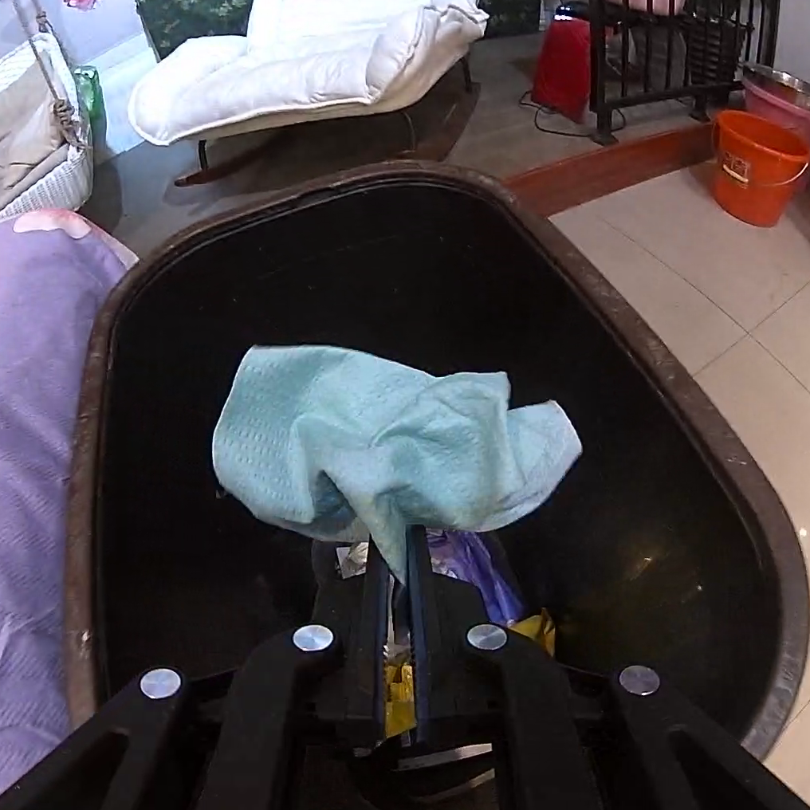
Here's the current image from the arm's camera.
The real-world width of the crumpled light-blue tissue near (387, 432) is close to 4.8 cm.
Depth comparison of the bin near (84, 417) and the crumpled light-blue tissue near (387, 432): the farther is the bin.
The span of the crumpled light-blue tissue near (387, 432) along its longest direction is 8.1 cm.
